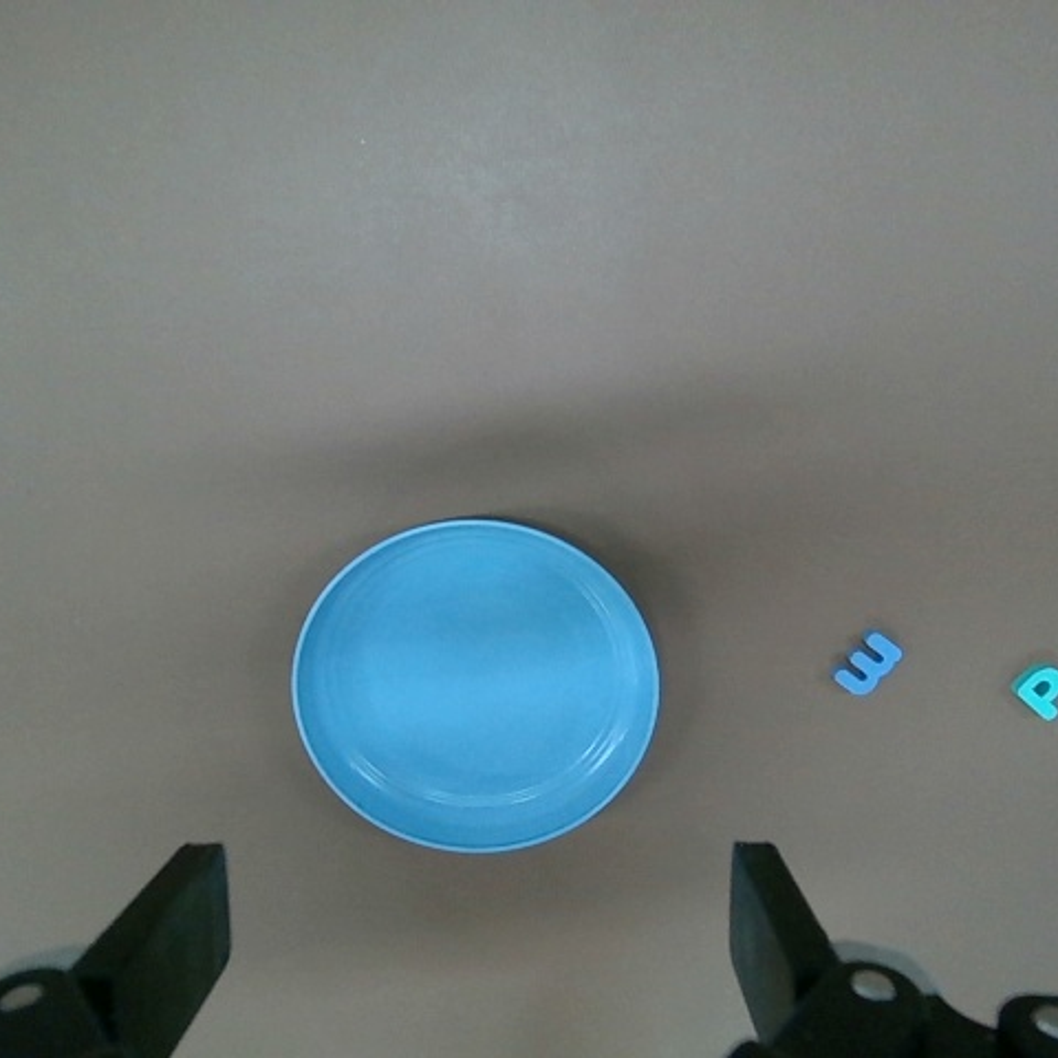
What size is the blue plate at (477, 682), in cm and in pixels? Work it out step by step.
Real span: about 19.6 cm
Edge pixels: (352, 562), (598, 808)
Span in pixels = sqrt((598 - 352)^2 + (808 - 562)^2) = 348 px
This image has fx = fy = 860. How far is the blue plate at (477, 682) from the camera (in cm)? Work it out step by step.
Depth = focal length * real span / span in pixels = 860 * 19.6 / 348 = 48.4 cm
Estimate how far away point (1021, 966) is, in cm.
55.0
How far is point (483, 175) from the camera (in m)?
0.413
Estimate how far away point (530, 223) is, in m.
0.420
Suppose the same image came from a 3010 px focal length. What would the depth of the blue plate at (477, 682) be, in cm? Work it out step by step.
Depth = focal length * real span / span in pixels = 3010 * 19.6 / 348 = 169.5 cm
